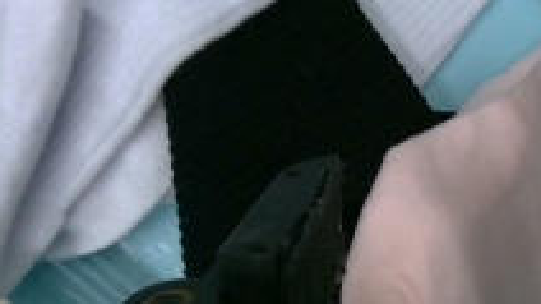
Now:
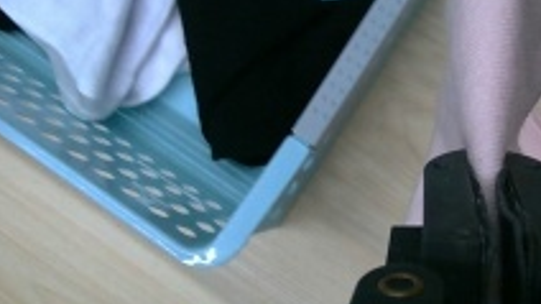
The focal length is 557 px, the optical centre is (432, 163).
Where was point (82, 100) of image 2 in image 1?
out of view
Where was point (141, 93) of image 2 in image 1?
[82, 237]
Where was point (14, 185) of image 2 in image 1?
out of view
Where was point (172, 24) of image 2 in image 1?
[147, 128]
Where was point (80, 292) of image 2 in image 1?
out of view
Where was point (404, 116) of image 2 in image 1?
out of view
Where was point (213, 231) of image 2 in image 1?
out of view
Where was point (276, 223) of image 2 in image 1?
out of view
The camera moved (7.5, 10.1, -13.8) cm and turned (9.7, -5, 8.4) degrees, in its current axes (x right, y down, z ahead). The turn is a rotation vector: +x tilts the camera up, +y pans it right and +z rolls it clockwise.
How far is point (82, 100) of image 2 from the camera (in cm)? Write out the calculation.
In image 1: out of view, so can't triangulate
Estimated depth ≈ 27.7 cm
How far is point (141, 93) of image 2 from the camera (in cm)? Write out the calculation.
In image 1: (82, 237)
Lens distortion: small
Without the rotation = (82, 237) rotated by (-9.7, 5, -8.4) degrees = (154, 377)
Disparity in y = 377 - 93 = 284 px
Pixels from centre = 377 - 163 = 214 px
Depth = (focal length * move down - pixels from centre * move ahead) / disparity = (557 * 10.1 - 214 * (-13.8)) / 284 = (5625.7 - (-2953.2)) / 284 = 8578.9 / 284 = 30.2 cm
